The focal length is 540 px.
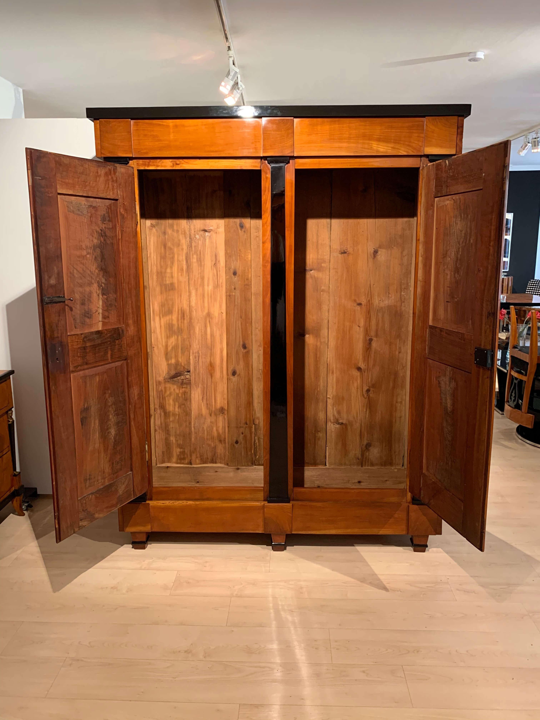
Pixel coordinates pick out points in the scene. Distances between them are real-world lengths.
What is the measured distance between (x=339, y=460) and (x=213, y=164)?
5.85 ft

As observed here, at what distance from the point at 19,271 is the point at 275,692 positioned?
8.81 ft

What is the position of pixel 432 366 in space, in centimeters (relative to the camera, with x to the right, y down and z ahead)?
(80, 3, 262)

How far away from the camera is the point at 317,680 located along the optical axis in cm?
200

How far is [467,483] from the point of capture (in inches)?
94.0

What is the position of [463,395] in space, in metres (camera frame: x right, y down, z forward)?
(0.87, 0.16, 2.41)

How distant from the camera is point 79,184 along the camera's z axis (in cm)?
232

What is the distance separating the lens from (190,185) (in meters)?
2.94

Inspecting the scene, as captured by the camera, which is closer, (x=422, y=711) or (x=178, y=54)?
(x=422, y=711)

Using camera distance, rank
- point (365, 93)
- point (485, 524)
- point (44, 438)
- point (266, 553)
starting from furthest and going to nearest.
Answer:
point (365, 93) > point (44, 438) > point (266, 553) > point (485, 524)

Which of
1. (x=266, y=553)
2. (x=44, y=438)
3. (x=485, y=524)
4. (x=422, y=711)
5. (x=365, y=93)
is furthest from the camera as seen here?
(x=365, y=93)

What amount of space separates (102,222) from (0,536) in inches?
74.1

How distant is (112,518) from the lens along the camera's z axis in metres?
3.28

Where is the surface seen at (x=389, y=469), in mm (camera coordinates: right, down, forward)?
(693, 637, 3115)

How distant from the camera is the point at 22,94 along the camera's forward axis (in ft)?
14.6

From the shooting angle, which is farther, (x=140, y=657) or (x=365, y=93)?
(x=365, y=93)

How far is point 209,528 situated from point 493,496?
192 cm

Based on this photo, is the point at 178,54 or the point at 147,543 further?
the point at 178,54

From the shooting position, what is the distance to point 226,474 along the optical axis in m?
3.19

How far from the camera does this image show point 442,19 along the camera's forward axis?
10.4 feet

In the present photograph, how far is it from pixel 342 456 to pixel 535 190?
8.89 meters

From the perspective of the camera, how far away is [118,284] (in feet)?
8.46

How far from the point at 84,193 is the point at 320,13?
5.94 ft
